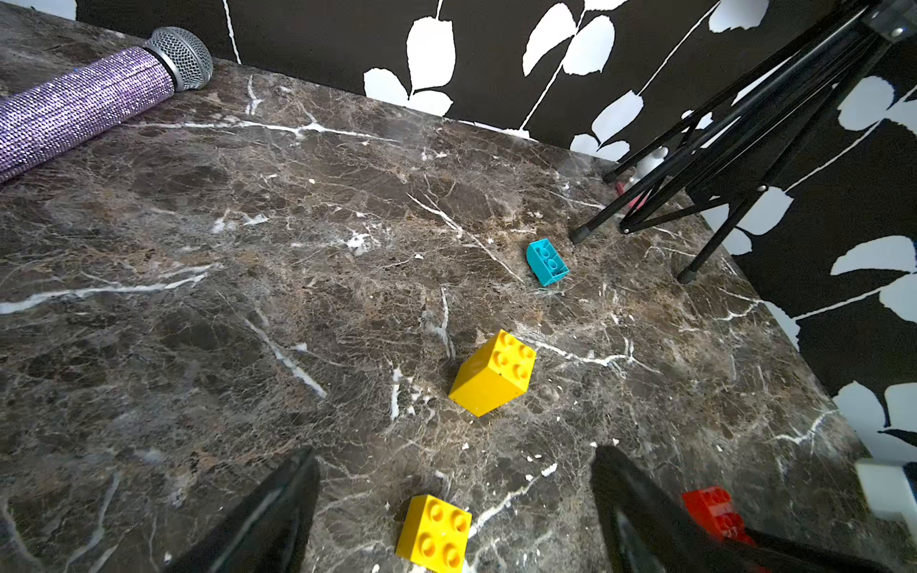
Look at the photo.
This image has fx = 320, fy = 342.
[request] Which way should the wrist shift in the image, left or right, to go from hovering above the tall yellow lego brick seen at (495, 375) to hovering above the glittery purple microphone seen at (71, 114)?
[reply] left
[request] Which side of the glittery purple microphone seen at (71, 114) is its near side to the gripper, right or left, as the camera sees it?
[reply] right
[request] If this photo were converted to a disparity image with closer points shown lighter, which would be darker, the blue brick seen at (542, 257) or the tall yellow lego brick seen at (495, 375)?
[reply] the blue brick
